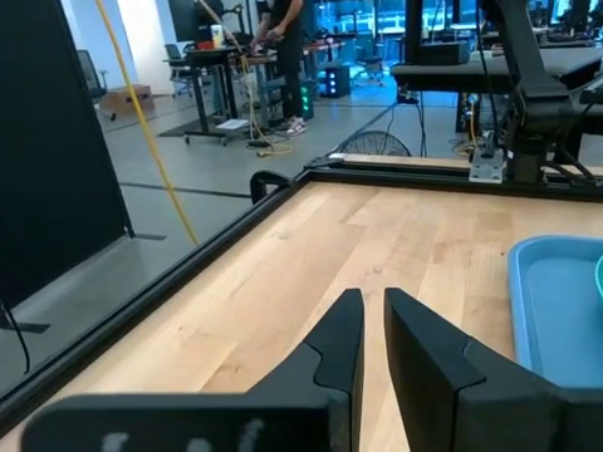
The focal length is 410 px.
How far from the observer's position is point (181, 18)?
4.453 m

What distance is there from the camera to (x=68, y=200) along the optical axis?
7.492ft

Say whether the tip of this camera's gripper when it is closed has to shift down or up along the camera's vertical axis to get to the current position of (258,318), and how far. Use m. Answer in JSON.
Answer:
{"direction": "down", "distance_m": 0.071}

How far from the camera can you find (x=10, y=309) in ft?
6.480

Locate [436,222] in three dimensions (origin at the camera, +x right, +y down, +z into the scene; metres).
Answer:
(0.188, -0.004, 0.554)

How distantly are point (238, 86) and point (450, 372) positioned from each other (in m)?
5.328

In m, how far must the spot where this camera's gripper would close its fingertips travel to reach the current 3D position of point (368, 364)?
0.248

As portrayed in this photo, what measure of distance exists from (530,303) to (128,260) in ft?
7.597

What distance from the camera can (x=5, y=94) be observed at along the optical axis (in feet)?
6.417

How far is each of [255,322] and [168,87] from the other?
19.617 ft

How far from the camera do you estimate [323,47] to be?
504.1 cm

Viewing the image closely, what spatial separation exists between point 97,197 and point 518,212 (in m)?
2.440

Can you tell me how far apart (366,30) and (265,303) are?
5.230 meters

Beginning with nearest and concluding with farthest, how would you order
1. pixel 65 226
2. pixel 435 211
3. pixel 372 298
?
pixel 372 298
pixel 435 211
pixel 65 226

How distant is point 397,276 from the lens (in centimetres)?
44.7

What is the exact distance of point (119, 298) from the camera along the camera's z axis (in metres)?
2.000

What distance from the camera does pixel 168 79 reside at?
568.7 centimetres

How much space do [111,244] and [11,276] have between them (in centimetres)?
63.0

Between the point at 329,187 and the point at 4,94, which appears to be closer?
the point at 329,187

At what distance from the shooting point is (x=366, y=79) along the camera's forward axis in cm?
528.2

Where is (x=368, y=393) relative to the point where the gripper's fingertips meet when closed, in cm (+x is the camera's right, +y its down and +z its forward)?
(3.4, 10.8, 19.9)

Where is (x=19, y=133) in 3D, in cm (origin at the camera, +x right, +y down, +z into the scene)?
(-133.5, -43.8, 202.2)

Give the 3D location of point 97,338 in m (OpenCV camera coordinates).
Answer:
(-0.185, 0.103, 0.382)

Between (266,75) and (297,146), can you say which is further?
(266,75)

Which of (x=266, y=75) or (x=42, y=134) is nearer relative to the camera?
(x=42, y=134)

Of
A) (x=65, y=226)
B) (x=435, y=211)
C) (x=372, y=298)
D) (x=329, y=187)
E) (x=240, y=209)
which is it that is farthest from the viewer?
(x=240, y=209)

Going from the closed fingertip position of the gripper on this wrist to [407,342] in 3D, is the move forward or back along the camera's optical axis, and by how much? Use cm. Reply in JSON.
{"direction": "back", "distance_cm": 2.8}
